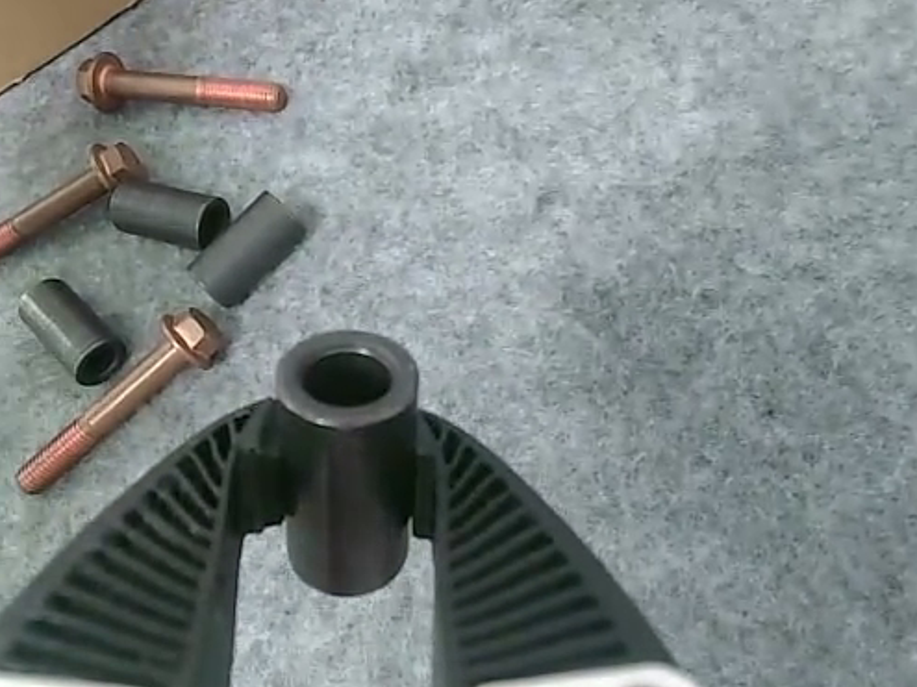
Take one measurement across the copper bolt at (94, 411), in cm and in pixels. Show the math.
Physical span ≈ 7.3 cm
Opposite edges: (22, 465), (214, 322)
Span in pixels = √((214 − 22)² + (465 − 322)²) = 239 px
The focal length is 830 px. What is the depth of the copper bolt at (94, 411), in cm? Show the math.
Distance = focal length × physical span / span in pixels = 830 × 7.3 / 239 = 25.4 cm
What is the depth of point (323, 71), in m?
0.283
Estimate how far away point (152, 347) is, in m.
0.262
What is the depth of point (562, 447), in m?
0.217
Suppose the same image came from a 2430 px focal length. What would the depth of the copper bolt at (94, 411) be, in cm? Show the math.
Distance = focal length × physical span / span in pixels = 2430 × 7.3 / 239 = 74.2 cm
